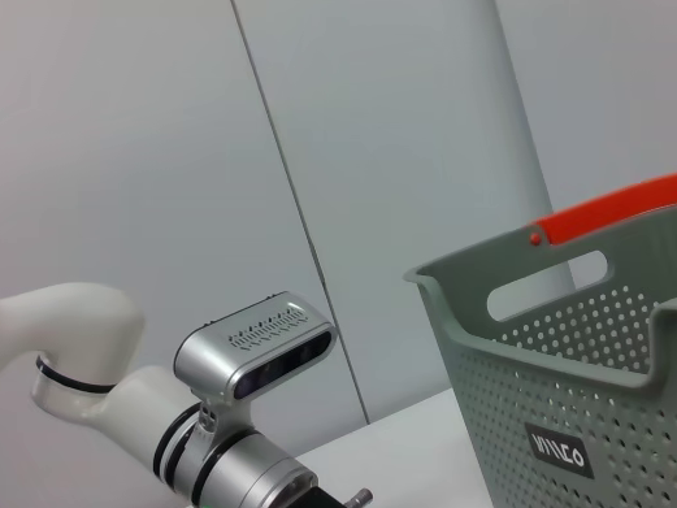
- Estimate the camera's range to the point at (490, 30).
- 91.3 centimetres.
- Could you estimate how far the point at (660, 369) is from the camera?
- 32.0 centimetres.
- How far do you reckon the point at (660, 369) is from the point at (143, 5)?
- 64.4 centimetres.
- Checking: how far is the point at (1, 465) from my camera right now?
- 77.2 centimetres.
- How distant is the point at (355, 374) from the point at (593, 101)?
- 39.0 centimetres.
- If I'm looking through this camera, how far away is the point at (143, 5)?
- 79.2 centimetres.
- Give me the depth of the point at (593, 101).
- 79.6 centimetres.
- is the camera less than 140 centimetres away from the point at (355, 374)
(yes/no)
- Yes.
